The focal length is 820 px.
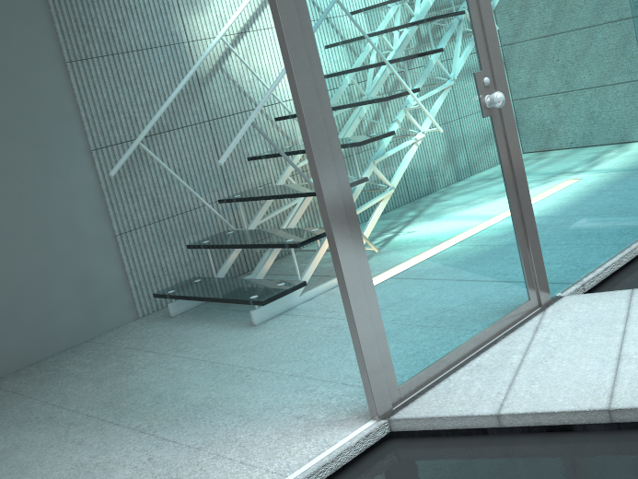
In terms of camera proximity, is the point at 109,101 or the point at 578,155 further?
the point at 109,101

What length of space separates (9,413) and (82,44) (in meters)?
1.65

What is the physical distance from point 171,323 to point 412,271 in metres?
1.70

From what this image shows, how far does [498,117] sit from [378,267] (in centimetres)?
71

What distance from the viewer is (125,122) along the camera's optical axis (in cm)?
387

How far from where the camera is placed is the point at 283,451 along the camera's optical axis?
2.13m

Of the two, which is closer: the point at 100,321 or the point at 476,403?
the point at 476,403

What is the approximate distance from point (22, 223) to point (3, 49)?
740 millimetres

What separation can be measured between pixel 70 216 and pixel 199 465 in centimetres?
185

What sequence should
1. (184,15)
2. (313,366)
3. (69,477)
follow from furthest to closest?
(184,15)
(313,366)
(69,477)

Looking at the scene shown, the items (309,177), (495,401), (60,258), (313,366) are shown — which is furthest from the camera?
(309,177)

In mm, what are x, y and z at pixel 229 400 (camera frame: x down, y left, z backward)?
(495, 273, -2587)

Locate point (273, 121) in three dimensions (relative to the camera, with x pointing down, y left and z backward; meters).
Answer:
(-0.64, 0.24, -4.43)

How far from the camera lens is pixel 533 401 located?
2033 millimetres

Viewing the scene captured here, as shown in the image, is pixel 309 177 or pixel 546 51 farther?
pixel 309 177

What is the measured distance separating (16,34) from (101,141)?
58 cm

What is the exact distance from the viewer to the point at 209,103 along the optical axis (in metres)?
4.17

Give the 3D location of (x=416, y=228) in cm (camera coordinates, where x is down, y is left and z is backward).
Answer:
(-3, -27, -228)

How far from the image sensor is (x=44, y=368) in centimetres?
349

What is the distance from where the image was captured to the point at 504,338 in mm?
2488

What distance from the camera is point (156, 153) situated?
397 centimetres

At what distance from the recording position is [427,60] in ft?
7.60

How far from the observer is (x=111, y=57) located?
12.5ft
